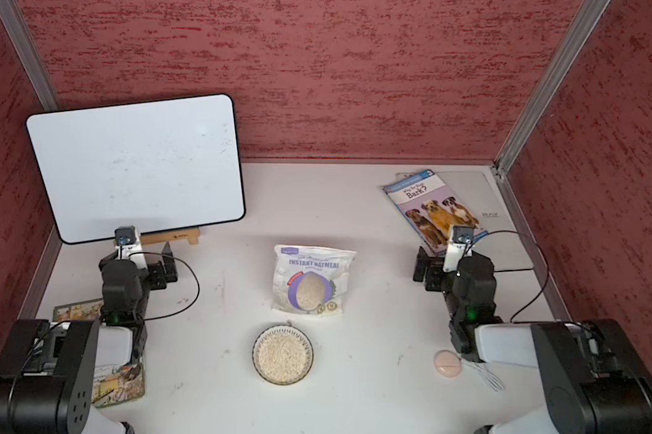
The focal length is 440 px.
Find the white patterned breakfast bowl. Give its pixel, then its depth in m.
(283, 354), 0.839 m
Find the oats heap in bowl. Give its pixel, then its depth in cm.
(282, 354), 83.9 cm
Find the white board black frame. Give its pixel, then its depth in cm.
(113, 170), 94.6 cm
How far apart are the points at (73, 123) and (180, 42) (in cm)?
29.5
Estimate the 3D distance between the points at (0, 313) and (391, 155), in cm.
103.4
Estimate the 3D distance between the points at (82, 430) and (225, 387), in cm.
41.5
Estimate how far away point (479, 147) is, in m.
1.232
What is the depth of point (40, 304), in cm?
96.1
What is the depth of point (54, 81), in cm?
107.4
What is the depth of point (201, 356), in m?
0.884
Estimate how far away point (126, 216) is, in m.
0.975
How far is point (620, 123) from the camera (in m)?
0.865
